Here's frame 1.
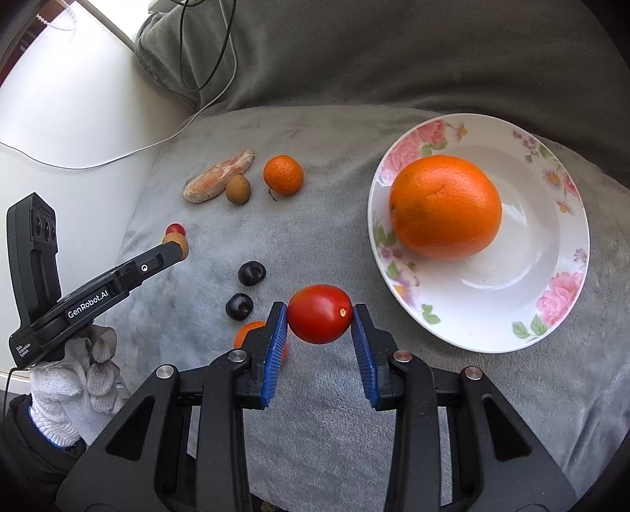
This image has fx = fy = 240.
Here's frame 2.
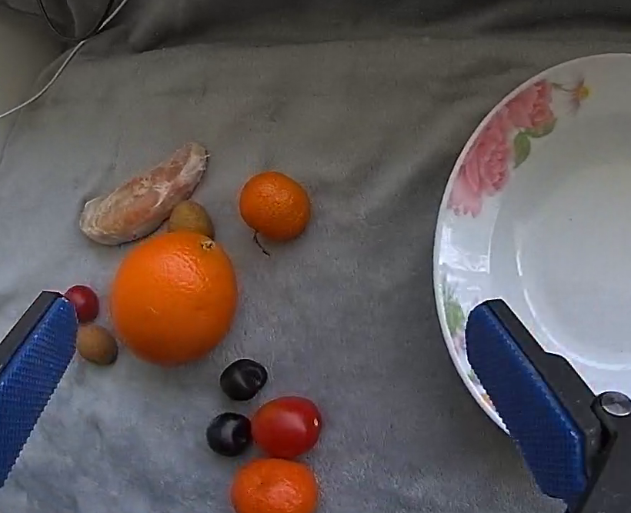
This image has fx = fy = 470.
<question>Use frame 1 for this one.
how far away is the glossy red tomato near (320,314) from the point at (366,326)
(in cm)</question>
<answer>About 2.2 cm.</answer>
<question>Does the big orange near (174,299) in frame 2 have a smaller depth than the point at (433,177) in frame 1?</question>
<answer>No.</answer>
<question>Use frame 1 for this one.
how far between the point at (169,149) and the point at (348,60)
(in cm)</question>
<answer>About 32.2 cm.</answer>
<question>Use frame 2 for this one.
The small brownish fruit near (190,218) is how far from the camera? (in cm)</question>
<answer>About 25.8 cm.</answer>
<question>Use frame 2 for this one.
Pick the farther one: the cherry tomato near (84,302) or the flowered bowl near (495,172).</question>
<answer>The cherry tomato.</answer>
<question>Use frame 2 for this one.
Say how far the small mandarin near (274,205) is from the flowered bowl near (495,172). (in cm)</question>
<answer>About 10.6 cm.</answer>
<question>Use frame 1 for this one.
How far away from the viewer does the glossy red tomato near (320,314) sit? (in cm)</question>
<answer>About 10.9 cm.</answer>
